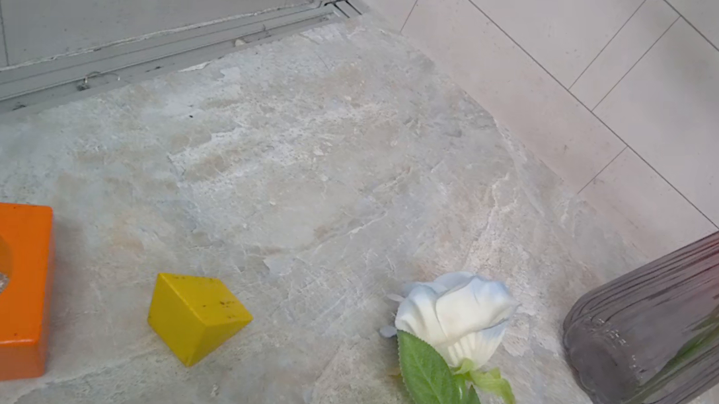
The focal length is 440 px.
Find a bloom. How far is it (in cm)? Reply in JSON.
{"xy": [451, 310], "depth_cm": 23.9}
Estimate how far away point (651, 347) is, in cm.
30.8
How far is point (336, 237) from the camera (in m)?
0.29
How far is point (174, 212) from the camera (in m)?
0.25
